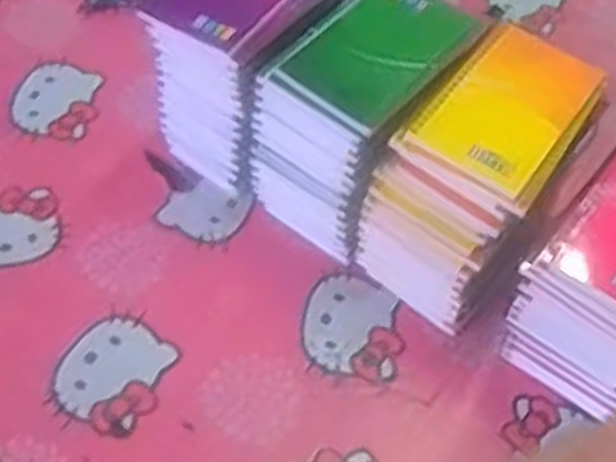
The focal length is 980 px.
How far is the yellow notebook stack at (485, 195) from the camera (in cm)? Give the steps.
Edge pixels: (549, 43), (393, 294)
Real size ≈ 20.5 cm
Apparent size = √((549 - 393)² + (294 - 43)²) = 296 px
Depth = focal length · real size / apparent size = 980 · 20.5 / 296 = 67.9 cm
